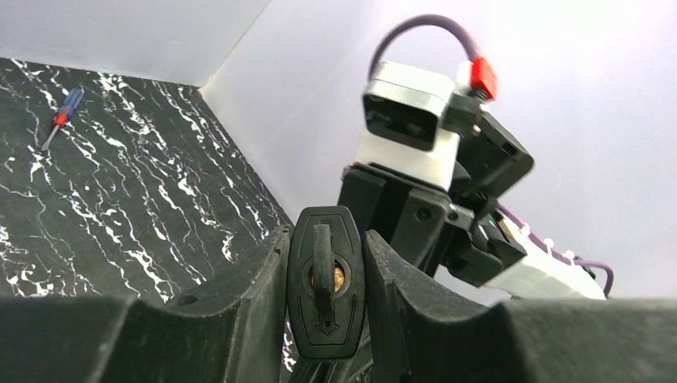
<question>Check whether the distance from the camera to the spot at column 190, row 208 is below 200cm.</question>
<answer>Yes.</answer>
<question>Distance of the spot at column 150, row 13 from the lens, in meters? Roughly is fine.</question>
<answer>The depth is 0.65m.</answer>
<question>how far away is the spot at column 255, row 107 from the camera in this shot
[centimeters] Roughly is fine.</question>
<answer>Its depth is about 89cm.</answer>
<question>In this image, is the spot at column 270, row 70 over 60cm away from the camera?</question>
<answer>Yes.</answer>
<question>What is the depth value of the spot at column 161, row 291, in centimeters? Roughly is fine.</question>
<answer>Around 50cm.</answer>
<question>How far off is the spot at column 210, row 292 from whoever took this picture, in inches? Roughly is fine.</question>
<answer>Approximately 3in.</answer>
